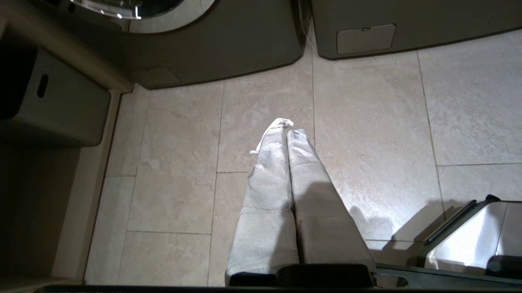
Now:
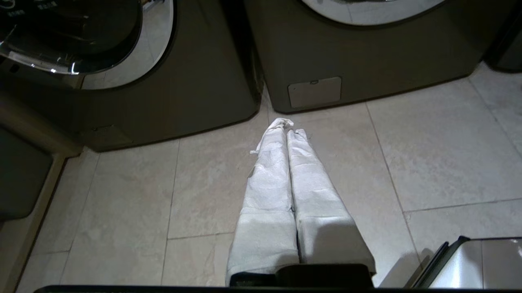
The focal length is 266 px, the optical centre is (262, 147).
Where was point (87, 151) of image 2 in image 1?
[139, 88]
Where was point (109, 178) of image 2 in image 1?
[161, 115]
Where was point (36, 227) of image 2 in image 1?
[105, 154]
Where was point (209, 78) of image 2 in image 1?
[258, 23]
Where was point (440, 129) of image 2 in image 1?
[494, 85]
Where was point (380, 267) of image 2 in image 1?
[405, 211]
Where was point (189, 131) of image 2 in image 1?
[234, 73]
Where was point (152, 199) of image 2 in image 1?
[201, 137]
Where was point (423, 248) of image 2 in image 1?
[450, 199]
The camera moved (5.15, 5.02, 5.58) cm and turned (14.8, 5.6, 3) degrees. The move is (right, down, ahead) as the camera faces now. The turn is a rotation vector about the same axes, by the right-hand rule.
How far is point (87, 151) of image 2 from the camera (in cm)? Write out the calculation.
Same point in image 1: (139, 88)
Lens distortion: small
Corrected for the turn = (139, 88) rotated by (-14.8, -5.6, -3) degrees = (108, 164)
Parallax in x = 108 - 87 = 21 px
Pixels from centre = 108 - 262 = -154 px
Depth = (focal length · move right - pixels from centre · move ahead) / parallax = (266 · 5.15 - (-154) · 5.58) / 21 = (1369.9 - (-859.32)) / 21 = 2229.22 / 21 = 106.2 cm
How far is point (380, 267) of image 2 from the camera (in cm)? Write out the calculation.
Same point in image 1: (405, 211)
Lens distortion: small
Corrected for the turn = (405, 211) rotated by (-14.8, -5.6, -3) degrees = (390, 277)
Parallax in x = 390 - 380 = 10 px
Pixels from centre = 390 - 262 = 128 px
Depth = (focal length · move right - pixels from centre · move ahead) / parallax = (266 · 5.15 - 128 · 5.58) / 10 = (1369.9 - 714.24) / 10 = 655.66 / 10 = 65.6 cm
